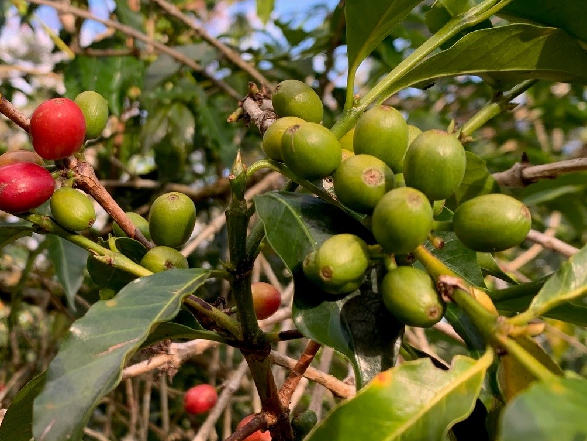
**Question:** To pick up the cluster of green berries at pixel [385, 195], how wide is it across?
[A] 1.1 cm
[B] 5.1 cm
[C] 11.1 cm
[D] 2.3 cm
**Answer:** [B] 5.1 cm

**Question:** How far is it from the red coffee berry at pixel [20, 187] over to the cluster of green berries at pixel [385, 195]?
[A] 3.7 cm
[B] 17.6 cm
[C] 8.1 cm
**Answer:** [C] 8.1 cm

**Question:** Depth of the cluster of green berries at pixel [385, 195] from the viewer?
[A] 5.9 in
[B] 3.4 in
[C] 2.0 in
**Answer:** [A] 5.9 in

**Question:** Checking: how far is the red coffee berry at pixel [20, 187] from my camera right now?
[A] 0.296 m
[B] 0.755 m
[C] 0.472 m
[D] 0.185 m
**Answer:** [D] 0.185 m

